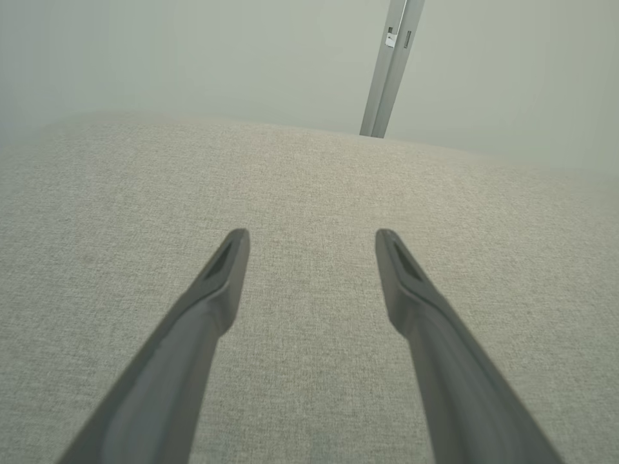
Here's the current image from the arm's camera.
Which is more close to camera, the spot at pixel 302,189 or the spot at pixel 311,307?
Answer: The spot at pixel 311,307 is nearer.
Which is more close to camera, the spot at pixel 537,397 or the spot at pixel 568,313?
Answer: The spot at pixel 537,397 is nearer.
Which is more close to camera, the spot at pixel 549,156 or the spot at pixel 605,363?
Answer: The spot at pixel 605,363 is nearer.
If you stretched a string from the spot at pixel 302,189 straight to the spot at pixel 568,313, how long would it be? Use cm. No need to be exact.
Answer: About 25 centimeters, straight-line.
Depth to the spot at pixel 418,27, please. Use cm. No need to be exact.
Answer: Its depth is about 67 centimeters.
